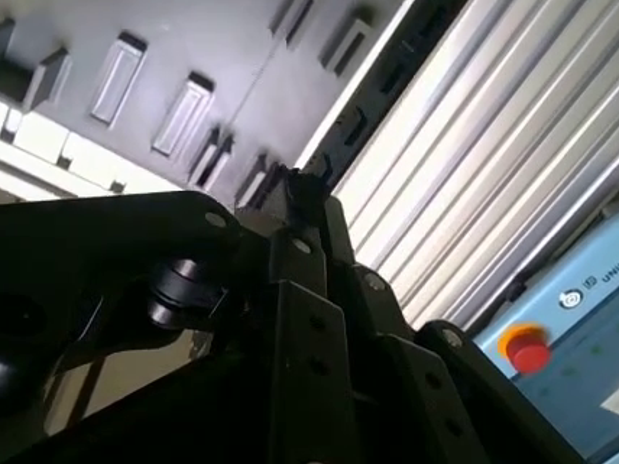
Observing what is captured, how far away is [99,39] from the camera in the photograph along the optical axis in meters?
0.343

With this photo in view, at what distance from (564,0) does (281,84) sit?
0.182 metres

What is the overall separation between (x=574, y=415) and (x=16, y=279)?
51.8 cm

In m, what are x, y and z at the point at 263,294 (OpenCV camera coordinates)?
(-0.008, 0.011, 0.099)

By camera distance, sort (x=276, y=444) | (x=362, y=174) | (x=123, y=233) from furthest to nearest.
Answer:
(x=362, y=174) → (x=123, y=233) → (x=276, y=444)

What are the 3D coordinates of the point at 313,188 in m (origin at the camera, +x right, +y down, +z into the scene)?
(0.001, -0.011, 0.153)

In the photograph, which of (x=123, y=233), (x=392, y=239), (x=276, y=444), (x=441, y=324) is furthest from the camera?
(x=392, y=239)

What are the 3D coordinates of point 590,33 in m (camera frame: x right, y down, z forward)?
(0.178, -0.126, 0.368)

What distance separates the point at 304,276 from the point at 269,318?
2.0 centimetres

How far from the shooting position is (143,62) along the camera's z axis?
351 mm

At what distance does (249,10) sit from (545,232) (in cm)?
27.0

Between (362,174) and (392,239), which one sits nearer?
(362,174)

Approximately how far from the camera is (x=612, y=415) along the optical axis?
498 millimetres

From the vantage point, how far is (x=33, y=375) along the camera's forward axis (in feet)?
0.215

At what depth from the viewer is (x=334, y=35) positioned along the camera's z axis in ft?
1.151

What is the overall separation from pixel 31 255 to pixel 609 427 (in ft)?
1.797

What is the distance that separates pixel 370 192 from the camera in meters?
0.415

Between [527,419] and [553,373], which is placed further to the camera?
[553,373]

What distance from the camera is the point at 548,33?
0.367 meters

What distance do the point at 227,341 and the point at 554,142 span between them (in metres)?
0.360

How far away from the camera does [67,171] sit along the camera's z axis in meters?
0.392

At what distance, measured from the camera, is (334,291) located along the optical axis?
125 mm

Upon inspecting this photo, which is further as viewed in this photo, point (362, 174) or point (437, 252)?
point (437, 252)
